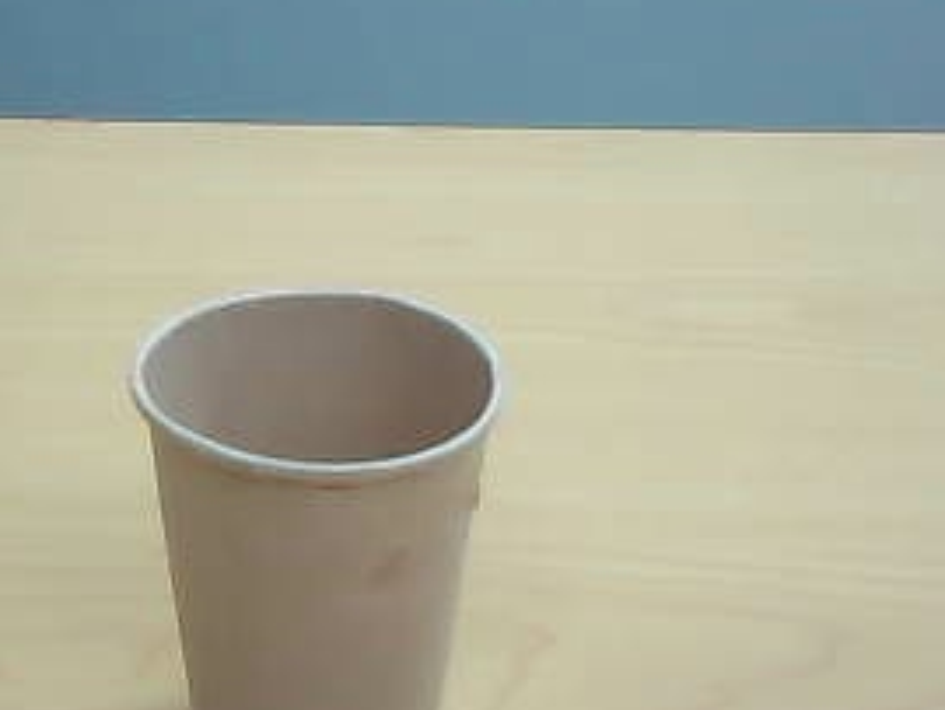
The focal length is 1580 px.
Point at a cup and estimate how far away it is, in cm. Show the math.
Location: (316, 550)
Endpoints: (172, 581), (472, 529)
Apparent span = sqrt((472 - 172)**2 + (581 - 529)**2) = 304 px
Real span ~ 6.0 cm
Depth = focal length * real span / apparent span = 1580 * 6.0 / 304 = 31.2 cm
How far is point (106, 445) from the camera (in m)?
0.464
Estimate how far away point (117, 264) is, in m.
0.582
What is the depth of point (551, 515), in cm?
43.4
